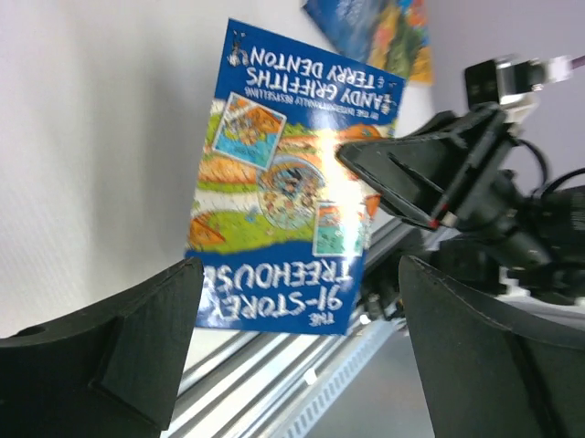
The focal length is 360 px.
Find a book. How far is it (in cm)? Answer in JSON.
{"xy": [279, 230], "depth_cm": 23.7}
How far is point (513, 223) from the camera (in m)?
0.29
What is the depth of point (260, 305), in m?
0.24
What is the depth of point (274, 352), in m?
0.38
